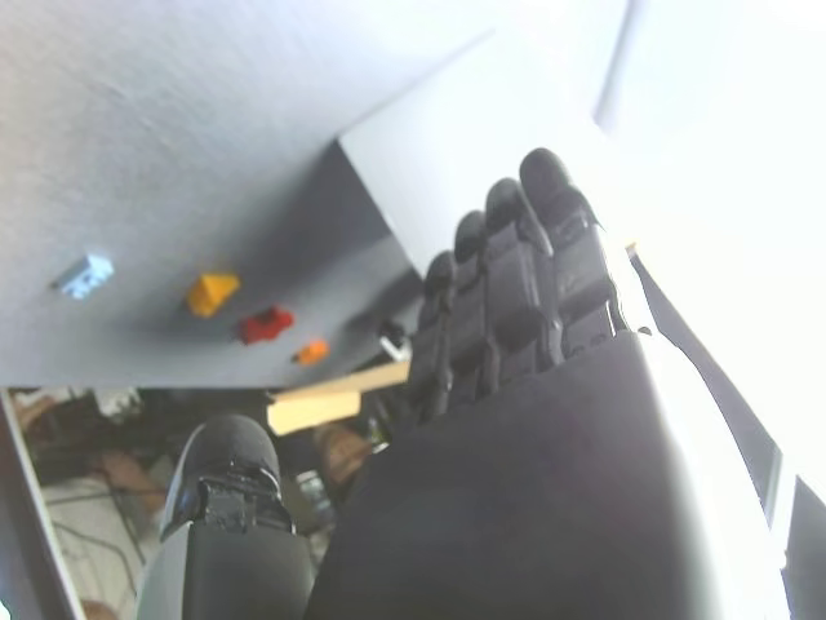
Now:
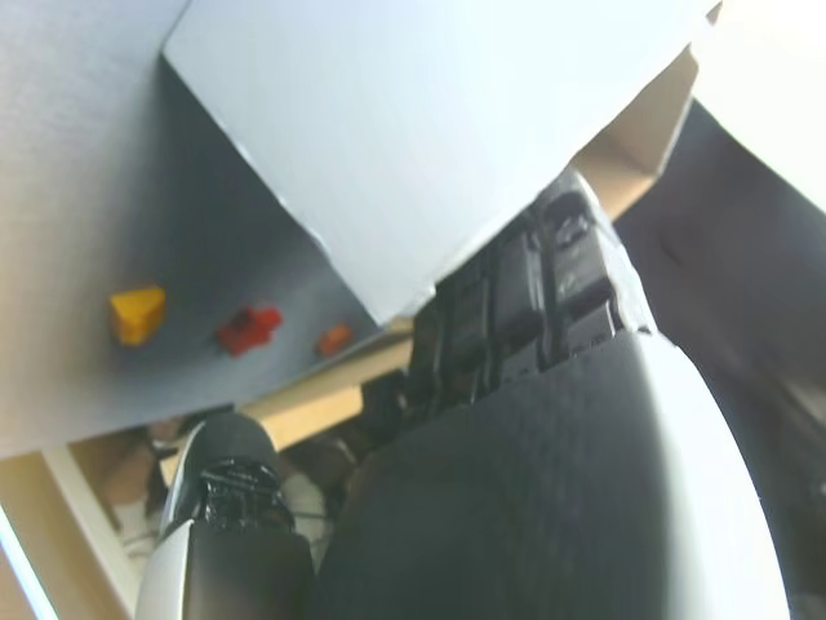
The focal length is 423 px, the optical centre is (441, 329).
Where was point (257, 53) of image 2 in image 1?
[408, 165]
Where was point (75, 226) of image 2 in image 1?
[221, 222]
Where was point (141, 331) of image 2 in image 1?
[214, 308]
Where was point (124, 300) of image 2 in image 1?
[213, 280]
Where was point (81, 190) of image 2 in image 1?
[241, 202]
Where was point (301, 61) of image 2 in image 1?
[436, 180]
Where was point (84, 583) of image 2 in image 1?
[23, 535]
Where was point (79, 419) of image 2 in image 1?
[108, 369]
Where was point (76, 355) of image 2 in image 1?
[149, 314]
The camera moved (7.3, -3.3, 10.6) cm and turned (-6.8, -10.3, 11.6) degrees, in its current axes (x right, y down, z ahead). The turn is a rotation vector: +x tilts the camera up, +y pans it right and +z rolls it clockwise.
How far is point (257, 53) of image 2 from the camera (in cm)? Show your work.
In image 1: (408, 165)
Lens distortion: small
With the camera's turn undone = (408, 165) rotated by (6.8, 10.3, -11.6) degrees = (445, 108)
Shift in x = 445 - 257 = 188 px
Pixels from centre = 445 - 441 = 4 px
Depth = (focal length × move right - pixels from centre × move ahead) / shift = (423 × 7.3 - 4 × 10.6) / 188 = (3087.9 - 42.4) / 188 = 3045.5 / 188 = 16.2 cm
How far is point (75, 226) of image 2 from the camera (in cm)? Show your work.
In image 1: (221, 222)
Lens distortion: small
With the camera's turn undone = (221, 222) rotated by (6.8, 10.3, -11.6) degrees = (284, 215)
Shift in x = 284 - 75 = 209 px
Pixels from centre = 284 - 441 = -157 px
Depth = (focal length × move right - pixels from centre × move ahead) / shift = (423 × 7.3 - (-157) × 10.6) / 209 = (3087.9 - (-1664.2)) / 209 = 4752.1 / 209 = 22.7 cm
